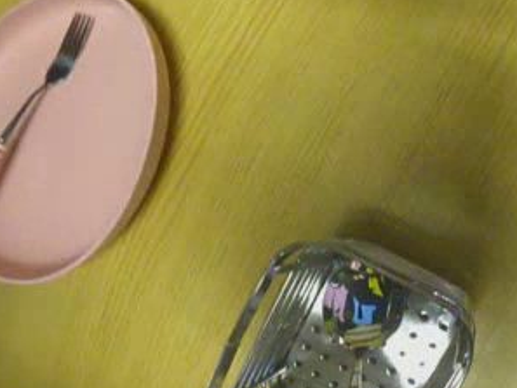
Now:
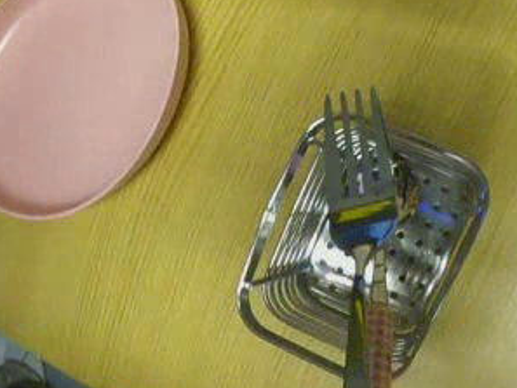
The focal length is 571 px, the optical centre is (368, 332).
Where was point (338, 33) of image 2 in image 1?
[334, 97]
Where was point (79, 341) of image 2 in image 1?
out of view
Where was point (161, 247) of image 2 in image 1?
[135, 324]
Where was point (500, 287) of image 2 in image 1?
out of view
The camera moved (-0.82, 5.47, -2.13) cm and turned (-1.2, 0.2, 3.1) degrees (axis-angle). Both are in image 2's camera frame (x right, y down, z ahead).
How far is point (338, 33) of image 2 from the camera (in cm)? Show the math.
Same point in image 1: (334, 97)
Lens distortion: too large to triangulate
Estimated depth ≈ 28.4 cm
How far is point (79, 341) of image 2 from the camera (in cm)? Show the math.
Same point in image 1: out of view, so can't triangulate
Estimated depth ≈ 36.1 cm
